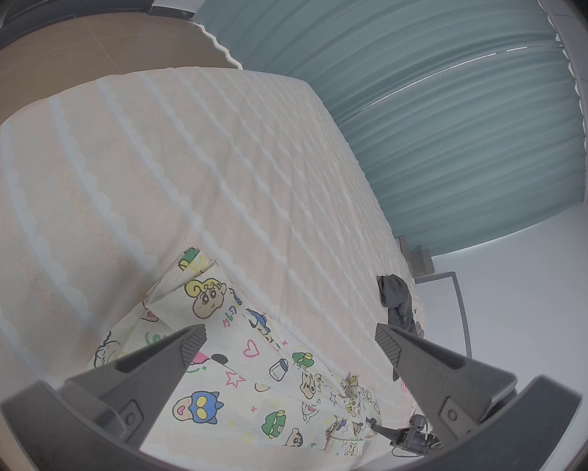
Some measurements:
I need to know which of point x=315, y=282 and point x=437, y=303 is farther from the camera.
point x=437, y=303
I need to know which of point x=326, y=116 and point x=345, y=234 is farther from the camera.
point x=326, y=116
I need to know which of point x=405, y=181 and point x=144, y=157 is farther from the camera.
point x=405, y=181
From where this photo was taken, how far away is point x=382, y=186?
Maybe 1.486 m.
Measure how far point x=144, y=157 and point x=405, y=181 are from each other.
1.702 m
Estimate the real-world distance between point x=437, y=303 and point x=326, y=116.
About 1.761 m.
